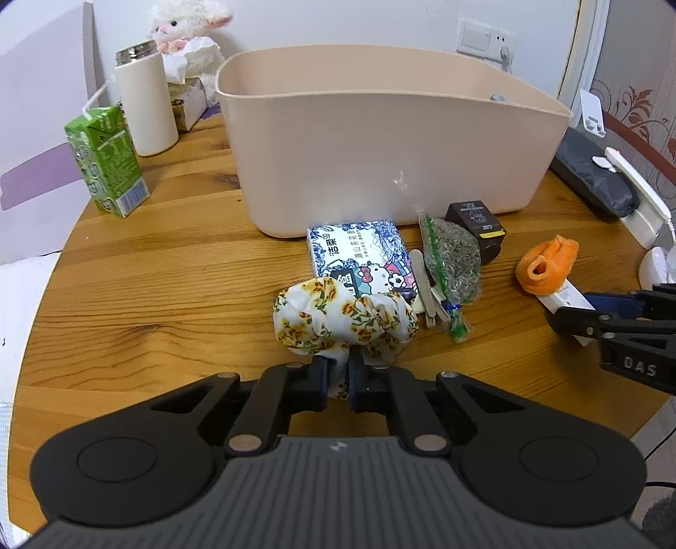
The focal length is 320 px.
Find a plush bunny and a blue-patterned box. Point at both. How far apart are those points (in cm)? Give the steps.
Plush bunny: at (203, 56), depth ~ 38.8 cm
Blue-patterned box: at (367, 256), depth ~ 20.3 cm
Difference in the image plane ~ 42.1 cm
Depth difference = 38.8 - 20.3 = 18.5 cm
Straight-line distance = sqrt(difference in the image plane**2 + depth difference**2) = sqrt(42.1**2 + 18.5**2) = 46.0 cm
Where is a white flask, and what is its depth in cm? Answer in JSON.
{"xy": [139, 71], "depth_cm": 25.6}
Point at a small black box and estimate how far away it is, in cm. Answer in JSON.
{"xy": [472, 216], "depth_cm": 22.3}
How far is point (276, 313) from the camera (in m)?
0.13
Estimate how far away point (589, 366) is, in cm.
17.2
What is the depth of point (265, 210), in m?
0.21
